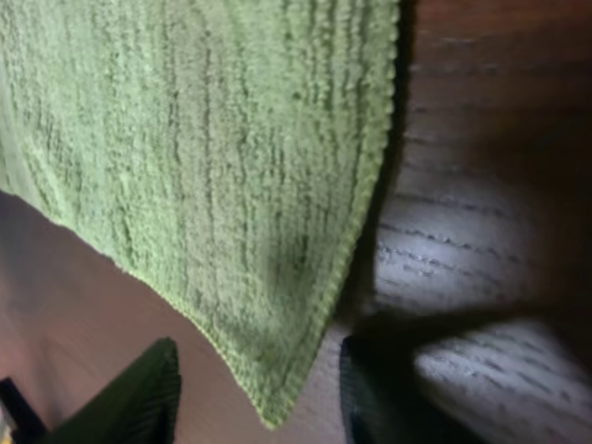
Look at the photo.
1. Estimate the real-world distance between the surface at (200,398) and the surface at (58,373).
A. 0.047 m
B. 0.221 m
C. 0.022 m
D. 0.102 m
B.
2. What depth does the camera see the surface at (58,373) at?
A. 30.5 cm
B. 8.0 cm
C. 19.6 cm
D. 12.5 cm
A.
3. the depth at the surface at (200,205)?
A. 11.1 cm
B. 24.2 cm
A.
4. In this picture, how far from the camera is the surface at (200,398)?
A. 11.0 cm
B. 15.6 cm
B.
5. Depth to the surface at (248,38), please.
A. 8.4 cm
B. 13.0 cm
A.
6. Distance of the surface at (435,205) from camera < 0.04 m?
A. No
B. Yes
A.
